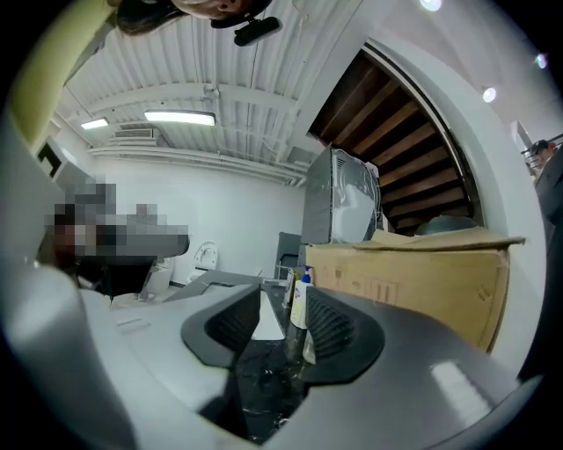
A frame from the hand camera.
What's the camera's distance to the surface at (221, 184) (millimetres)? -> 2512 millimetres.
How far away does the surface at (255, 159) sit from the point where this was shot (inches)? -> 104.2 inches.
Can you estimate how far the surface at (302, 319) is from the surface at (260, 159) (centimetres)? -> 285.6 centimetres.
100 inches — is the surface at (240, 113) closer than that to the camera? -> Yes.
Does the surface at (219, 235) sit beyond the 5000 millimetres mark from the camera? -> No.
